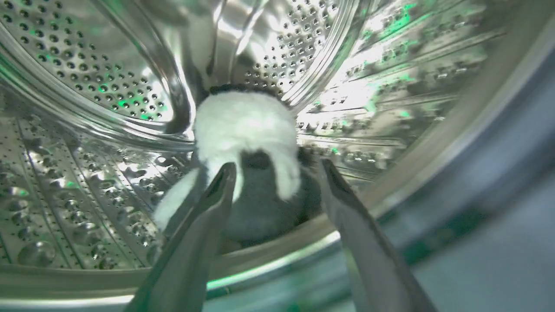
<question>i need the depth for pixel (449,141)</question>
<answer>About 109 mm</answer>
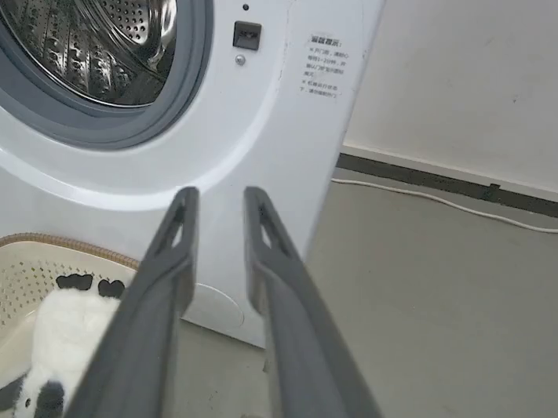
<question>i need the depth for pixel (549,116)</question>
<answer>About 832 mm</answer>
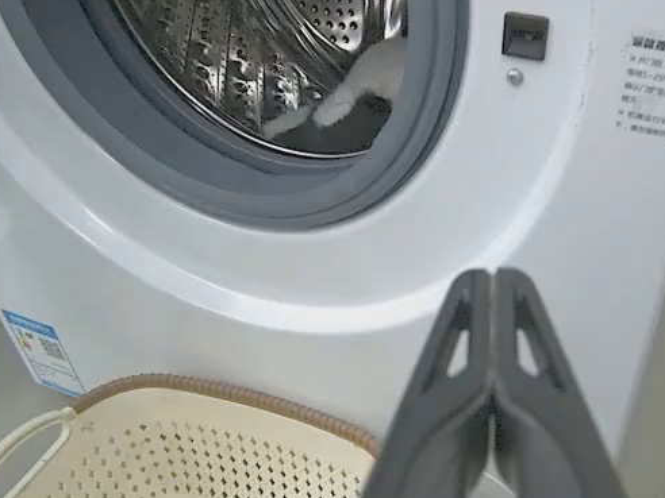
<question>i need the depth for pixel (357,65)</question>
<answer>About 684 mm</answer>
